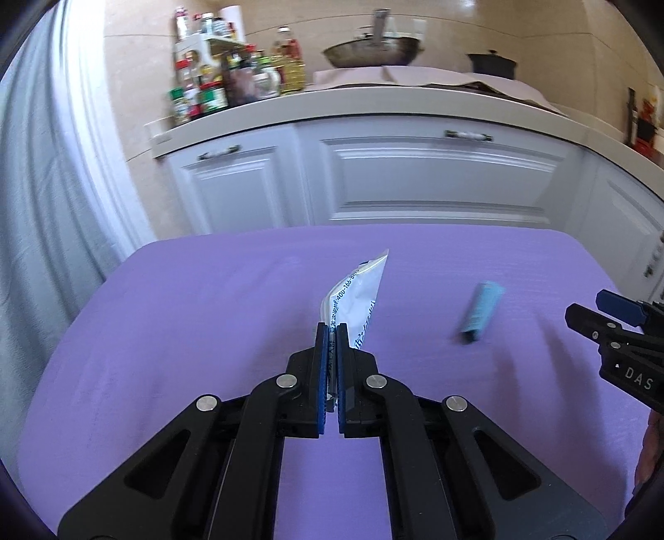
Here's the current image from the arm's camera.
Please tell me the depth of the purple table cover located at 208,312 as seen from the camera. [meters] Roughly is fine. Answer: 0.24 m
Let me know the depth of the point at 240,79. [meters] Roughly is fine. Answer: 0.50 m
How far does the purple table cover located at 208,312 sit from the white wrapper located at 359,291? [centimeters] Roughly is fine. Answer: 17 cm
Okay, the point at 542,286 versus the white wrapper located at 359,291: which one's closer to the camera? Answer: the white wrapper located at 359,291
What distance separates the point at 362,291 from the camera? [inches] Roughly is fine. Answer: 6 in
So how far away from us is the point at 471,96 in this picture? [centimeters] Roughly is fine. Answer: 39 cm
